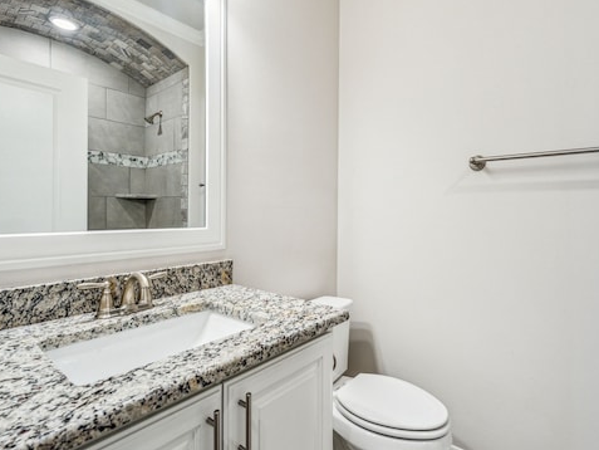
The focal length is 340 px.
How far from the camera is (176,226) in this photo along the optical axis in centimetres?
120

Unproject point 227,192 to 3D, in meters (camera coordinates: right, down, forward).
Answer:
(-0.27, -0.13, 1.32)

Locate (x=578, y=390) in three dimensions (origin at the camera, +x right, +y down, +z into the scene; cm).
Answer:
(99, 58, 115)

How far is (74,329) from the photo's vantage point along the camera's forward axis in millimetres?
852

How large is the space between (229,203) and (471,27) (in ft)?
4.07

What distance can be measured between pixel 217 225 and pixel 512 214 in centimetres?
114

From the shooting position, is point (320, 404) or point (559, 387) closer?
point (320, 404)

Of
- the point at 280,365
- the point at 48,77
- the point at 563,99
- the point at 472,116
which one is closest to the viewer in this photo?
the point at 280,365

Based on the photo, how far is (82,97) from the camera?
40.0 inches

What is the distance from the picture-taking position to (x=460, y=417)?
144cm

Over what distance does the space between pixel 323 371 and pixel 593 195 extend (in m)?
1.09

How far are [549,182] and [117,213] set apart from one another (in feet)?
4.88

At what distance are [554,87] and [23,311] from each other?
1776 mm

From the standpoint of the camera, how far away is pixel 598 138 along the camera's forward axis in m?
1.08

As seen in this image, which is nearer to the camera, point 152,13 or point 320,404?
point 320,404

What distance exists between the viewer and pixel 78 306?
3.15ft

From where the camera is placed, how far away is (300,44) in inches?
62.5

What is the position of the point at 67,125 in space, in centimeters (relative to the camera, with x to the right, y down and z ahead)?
(-65, -28, 99)

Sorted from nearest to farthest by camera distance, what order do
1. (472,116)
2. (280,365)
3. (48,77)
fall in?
(280,365) → (48,77) → (472,116)

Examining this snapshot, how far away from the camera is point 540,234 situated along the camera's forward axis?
3.96ft

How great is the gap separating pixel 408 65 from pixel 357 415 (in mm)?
1492

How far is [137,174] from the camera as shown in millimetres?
1134

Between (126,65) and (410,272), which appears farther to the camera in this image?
(410,272)
